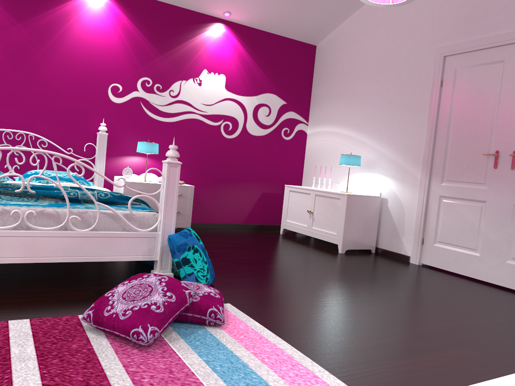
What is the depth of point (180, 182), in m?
4.814
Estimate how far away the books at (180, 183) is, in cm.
480.8
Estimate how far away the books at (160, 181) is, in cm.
480.2
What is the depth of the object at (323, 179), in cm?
528.3
